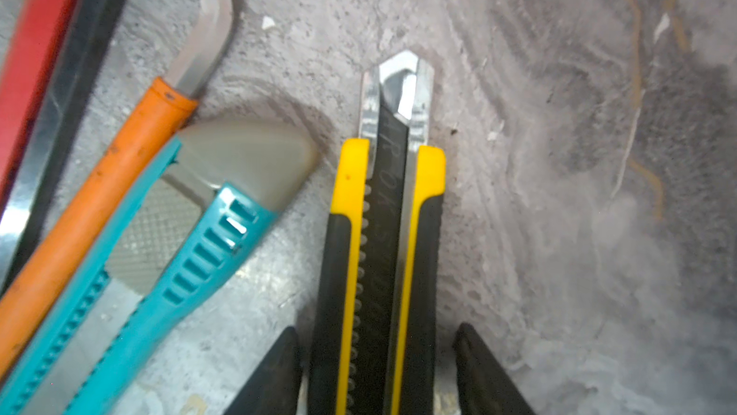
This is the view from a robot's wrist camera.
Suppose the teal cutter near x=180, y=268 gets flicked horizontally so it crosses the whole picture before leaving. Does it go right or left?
Right

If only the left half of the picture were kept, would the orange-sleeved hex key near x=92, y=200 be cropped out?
No

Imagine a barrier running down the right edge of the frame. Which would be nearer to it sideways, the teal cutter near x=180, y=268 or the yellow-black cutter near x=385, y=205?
The yellow-black cutter

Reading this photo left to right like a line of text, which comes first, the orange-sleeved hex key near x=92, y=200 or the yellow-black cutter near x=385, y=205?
The orange-sleeved hex key

